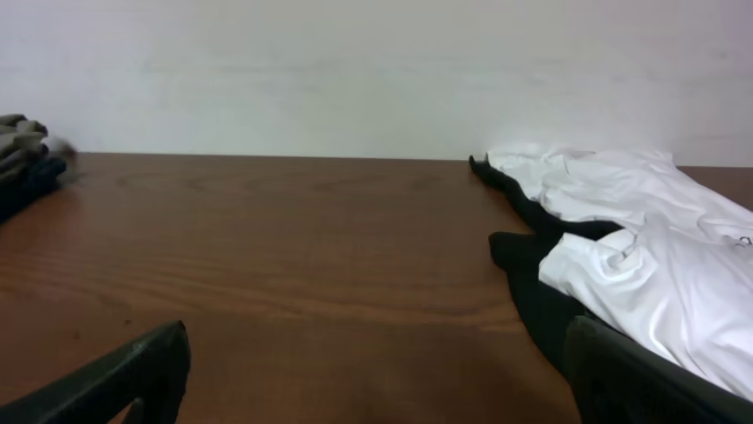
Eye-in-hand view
Of the white shirt at pixel (x=659, y=259) and the black garment at pixel (x=540, y=297), the one the claw is nearest to is the black garment.
